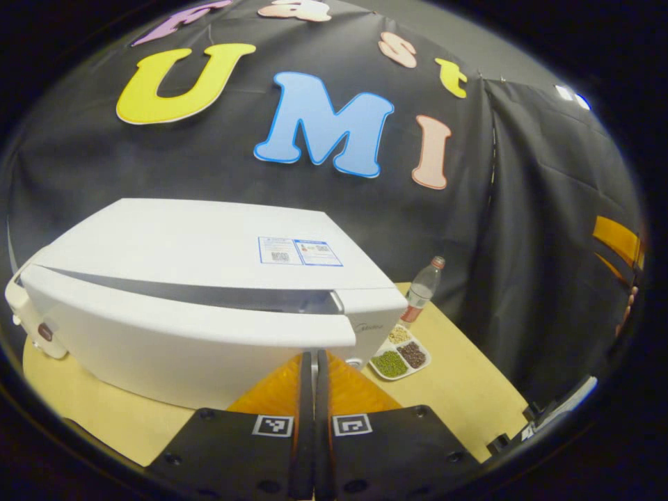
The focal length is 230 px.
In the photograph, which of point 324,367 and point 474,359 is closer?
point 324,367

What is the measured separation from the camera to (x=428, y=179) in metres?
0.68

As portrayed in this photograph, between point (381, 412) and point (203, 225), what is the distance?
0.949ft

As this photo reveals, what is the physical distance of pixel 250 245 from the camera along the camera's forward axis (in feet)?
0.77

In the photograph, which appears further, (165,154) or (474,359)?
(474,359)

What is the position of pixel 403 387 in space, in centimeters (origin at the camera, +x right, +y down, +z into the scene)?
(15.6, 32.0, 36.4)

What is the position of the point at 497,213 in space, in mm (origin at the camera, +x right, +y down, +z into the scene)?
(678, -171, 719)

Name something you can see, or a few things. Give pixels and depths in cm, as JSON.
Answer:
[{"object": "wooden table", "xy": [463, 389], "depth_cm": 36.8}, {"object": "white microwave", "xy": [198, 292], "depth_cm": 15.4}]

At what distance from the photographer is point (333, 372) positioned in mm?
108

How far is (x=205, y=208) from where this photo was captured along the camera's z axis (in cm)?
31.1

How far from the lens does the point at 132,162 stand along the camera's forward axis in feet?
1.01

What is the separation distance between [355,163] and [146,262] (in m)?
0.55

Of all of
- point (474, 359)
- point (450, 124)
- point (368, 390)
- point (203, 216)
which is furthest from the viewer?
point (450, 124)

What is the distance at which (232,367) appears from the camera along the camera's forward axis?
0.417 ft

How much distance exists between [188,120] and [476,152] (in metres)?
1.01

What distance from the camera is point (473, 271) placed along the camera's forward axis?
2.770 feet

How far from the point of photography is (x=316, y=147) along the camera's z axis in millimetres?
505

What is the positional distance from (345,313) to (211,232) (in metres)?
0.19
